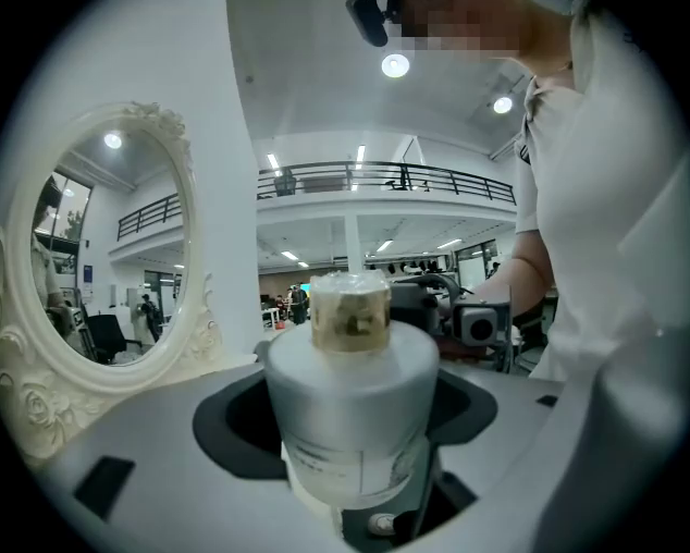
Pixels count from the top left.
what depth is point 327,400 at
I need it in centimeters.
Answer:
6 cm
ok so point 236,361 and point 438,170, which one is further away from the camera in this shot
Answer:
Point 438,170
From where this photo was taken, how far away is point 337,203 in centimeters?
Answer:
268 cm
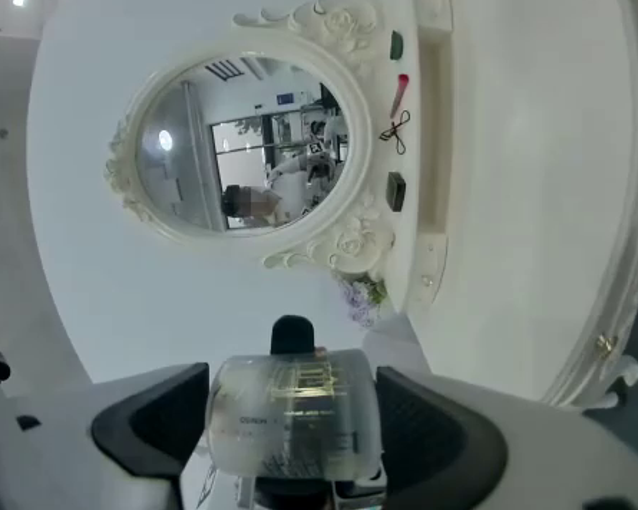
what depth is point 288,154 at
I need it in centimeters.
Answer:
46 cm
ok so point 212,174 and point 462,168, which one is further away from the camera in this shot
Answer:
Point 212,174
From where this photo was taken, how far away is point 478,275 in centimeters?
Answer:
32 cm
